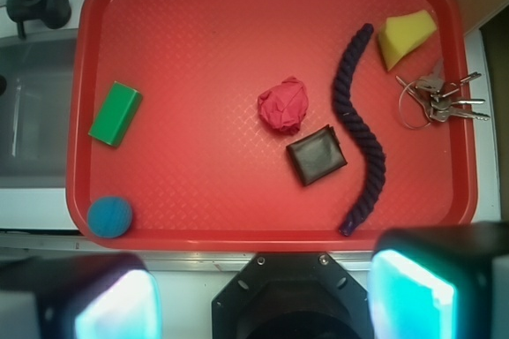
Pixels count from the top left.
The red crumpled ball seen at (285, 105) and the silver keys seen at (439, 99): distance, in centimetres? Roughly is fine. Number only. 16
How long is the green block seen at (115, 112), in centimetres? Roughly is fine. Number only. 6
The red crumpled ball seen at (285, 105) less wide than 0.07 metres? Yes
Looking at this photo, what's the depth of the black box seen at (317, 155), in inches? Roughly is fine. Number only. 11
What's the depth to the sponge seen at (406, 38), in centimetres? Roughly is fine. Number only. 28
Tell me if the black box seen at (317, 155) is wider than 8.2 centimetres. No
